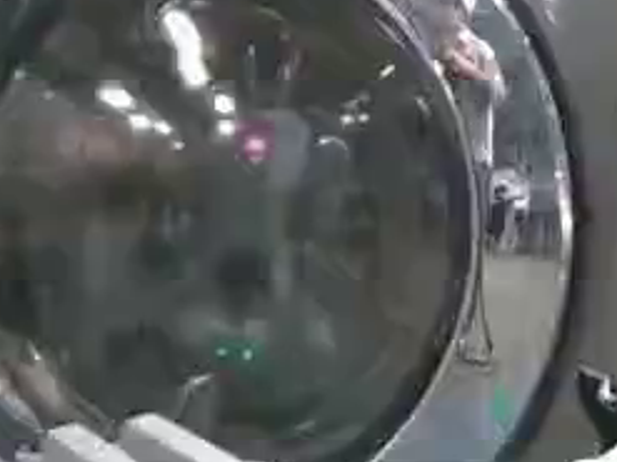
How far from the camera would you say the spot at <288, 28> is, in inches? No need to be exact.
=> about 25in
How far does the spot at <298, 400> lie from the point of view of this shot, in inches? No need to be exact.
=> about 26in
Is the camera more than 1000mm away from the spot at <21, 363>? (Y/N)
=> N
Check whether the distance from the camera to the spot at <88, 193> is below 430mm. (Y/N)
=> N
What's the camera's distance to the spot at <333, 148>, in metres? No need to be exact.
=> about 0.64m
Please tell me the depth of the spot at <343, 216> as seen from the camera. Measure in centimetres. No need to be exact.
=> about 64cm
